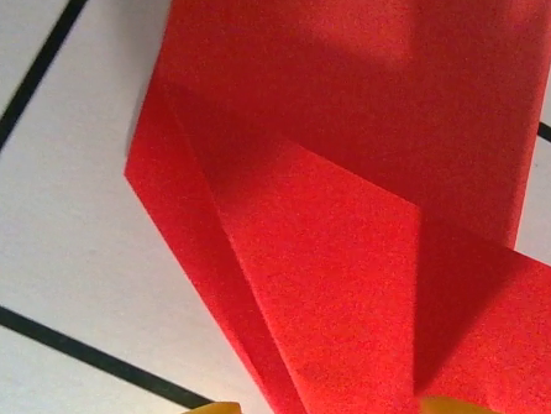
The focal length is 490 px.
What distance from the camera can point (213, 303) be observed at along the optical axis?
4.52 inches

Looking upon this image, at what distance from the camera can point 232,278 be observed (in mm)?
115

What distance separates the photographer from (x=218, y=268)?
116 mm

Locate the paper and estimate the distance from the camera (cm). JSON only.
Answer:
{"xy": [393, 130], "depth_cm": 12.1}

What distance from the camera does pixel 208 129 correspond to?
0.120 metres

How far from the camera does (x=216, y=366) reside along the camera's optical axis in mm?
114

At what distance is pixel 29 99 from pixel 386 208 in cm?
8.8

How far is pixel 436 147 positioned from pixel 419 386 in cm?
5.9

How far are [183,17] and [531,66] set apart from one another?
0.295ft

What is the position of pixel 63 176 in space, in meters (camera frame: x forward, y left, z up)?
(0.118, 0.049, 0.007)

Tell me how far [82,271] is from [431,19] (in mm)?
105

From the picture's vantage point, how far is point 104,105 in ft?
0.396

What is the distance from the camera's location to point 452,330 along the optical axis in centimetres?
11.6

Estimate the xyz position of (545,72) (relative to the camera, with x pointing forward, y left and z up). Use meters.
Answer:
(0.127, -0.072, 0.036)

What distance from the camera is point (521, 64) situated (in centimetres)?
12.6
